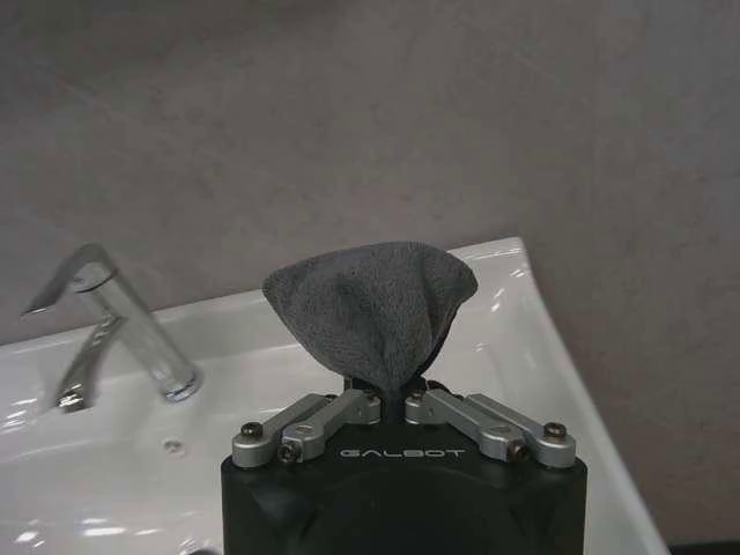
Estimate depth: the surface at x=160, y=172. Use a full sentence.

As far as I can tell, the surface at x=160, y=172 is 42cm from the camera.

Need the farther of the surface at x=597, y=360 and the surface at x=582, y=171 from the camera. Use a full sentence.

When the surface at x=597, y=360 and the surface at x=582, y=171 are compared by camera distance, the farther is the surface at x=597, y=360.

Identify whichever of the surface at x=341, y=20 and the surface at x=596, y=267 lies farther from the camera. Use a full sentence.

When the surface at x=341, y=20 and the surface at x=596, y=267 are compared by camera distance, the farther is the surface at x=596, y=267.

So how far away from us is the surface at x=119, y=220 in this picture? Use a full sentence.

From the viewpoint of this photo, the surface at x=119, y=220 is 45cm away.

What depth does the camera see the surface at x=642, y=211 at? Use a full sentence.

The surface at x=642, y=211 sits 44cm from the camera.

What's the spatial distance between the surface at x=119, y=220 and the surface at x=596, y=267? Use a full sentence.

The straight-line distance between the surface at x=119, y=220 and the surface at x=596, y=267 is 50cm.

